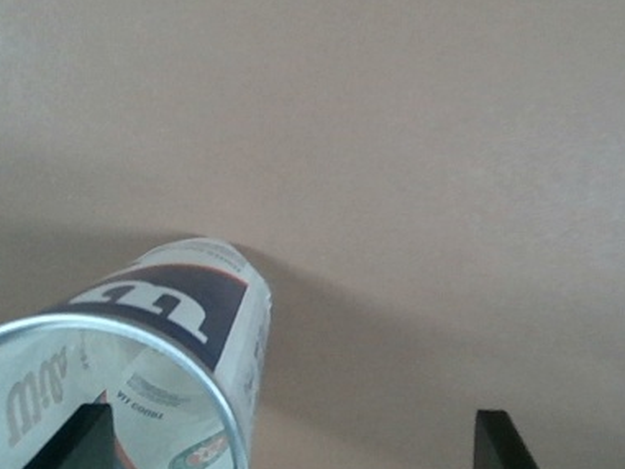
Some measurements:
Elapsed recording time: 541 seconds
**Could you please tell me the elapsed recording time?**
The elapsed recording time is 541 seconds.

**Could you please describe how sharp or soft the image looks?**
Slightly soft and grainy

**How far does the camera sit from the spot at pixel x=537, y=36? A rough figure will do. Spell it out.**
Three hundred forty millimetres.

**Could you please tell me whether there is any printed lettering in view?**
Yes, there is printed lettering in view.

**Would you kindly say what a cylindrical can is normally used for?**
Holding or storing things

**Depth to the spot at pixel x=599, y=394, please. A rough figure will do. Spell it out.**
Three hundred fifty-seven millimetres.

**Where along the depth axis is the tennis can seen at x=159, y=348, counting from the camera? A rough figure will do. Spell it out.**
One hundred forty-seven millimetres.

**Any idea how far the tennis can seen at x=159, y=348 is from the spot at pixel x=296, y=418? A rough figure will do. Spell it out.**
Two hundred twenty-one millimetres.

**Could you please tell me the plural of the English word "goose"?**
Geese

